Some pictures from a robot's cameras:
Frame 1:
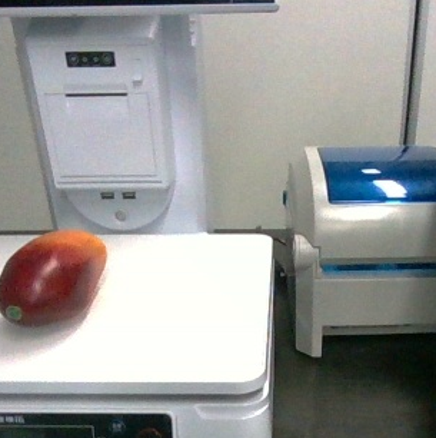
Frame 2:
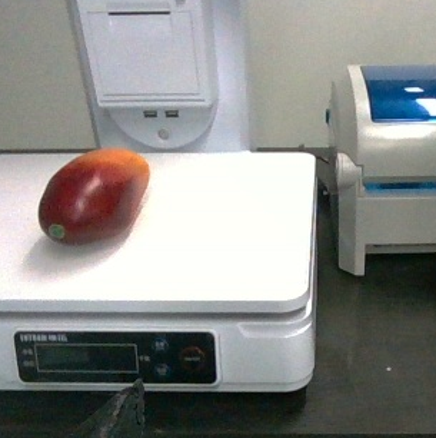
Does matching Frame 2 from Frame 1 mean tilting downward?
yes
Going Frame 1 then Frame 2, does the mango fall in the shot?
no
